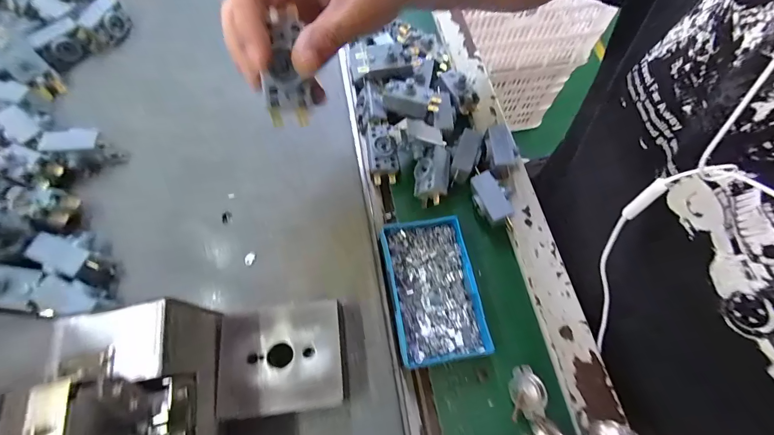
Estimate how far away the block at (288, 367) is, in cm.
23.6
